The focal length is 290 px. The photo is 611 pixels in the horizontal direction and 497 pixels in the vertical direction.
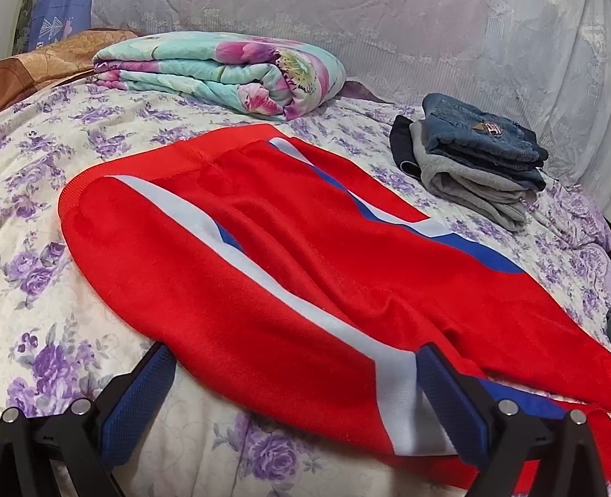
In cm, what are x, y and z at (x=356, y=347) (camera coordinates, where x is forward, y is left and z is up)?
(10.0, -1.8, -3.5)

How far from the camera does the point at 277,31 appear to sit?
0.639 metres

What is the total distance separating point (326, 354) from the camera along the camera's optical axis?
98mm

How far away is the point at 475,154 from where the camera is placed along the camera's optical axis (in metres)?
0.378

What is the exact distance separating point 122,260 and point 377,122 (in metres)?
0.655

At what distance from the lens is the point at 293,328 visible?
0.097 meters

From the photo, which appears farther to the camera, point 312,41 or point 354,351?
point 312,41

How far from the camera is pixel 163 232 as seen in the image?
0.356ft

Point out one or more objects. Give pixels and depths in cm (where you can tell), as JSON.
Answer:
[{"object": "folded floral quilt", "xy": [221, 72], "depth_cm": 37.5}, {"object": "brown pillow", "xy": [18, 79]}]

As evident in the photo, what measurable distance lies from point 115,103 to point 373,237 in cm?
38.5

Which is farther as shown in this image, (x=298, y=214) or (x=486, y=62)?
(x=486, y=62)

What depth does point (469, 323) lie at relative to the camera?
0.563ft

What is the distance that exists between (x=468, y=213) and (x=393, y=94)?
48.2 cm

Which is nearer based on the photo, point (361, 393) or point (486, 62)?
point (361, 393)

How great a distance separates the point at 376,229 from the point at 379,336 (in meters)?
0.096

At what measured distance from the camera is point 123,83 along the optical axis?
390mm

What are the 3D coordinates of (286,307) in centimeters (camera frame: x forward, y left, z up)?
(10.0, 0.7, -2.0)

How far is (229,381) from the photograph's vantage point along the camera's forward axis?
0.307 feet
